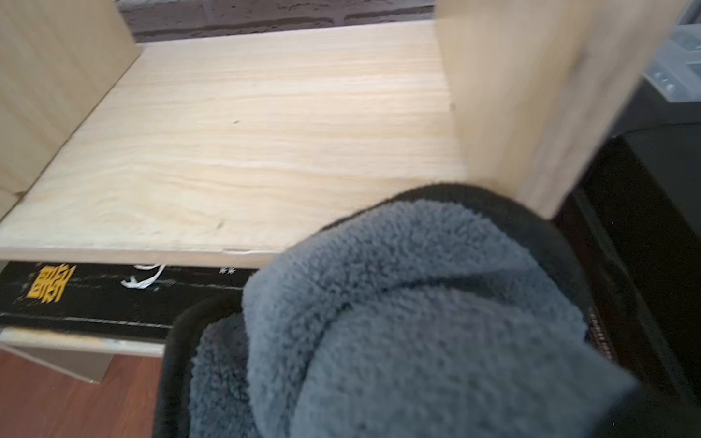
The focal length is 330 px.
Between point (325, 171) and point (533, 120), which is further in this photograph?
point (325, 171)

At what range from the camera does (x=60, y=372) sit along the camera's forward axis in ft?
1.087

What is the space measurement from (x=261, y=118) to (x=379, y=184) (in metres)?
0.071

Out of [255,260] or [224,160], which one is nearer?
[255,260]

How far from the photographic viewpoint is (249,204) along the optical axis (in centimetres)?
12.7

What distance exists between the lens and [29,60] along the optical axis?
13.4cm

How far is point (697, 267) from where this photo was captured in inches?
7.56

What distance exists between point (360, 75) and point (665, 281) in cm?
21.8

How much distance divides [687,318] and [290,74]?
25.9 centimetres

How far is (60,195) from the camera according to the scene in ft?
0.441

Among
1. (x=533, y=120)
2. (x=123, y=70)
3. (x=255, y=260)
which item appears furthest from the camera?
(x=123, y=70)

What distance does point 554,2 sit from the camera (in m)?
0.062

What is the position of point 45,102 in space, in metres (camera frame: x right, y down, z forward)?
(-0.142, -0.051, 0.142)

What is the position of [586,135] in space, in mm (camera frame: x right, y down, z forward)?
(45, -15, 65)

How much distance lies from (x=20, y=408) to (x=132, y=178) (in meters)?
0.356

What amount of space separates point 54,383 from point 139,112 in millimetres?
331

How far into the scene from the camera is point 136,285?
0.217m

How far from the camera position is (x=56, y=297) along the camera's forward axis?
0.711ft

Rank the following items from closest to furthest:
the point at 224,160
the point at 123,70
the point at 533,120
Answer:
the point at 533,120, the point at 224,160, the point at 123,70

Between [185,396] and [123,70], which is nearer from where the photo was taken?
[185,396]

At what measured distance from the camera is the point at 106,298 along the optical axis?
0.704ft

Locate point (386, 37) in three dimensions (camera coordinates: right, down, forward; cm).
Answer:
(2.0, -10.0, 19.2)

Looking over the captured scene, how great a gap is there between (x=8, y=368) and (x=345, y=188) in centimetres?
45.8
